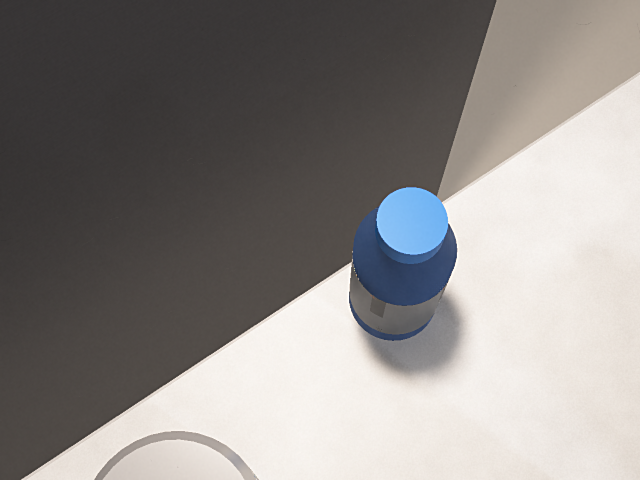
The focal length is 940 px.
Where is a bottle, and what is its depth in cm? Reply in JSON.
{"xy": [401, 264], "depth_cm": 40.5}
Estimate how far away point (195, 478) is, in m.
0.371
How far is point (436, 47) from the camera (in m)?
0.763
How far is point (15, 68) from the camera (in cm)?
46.1
